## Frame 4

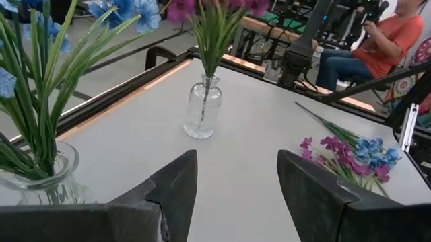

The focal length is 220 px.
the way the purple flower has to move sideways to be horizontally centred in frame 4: left.
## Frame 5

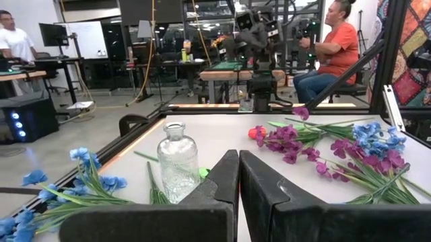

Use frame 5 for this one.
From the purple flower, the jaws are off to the left as seen in the photo.
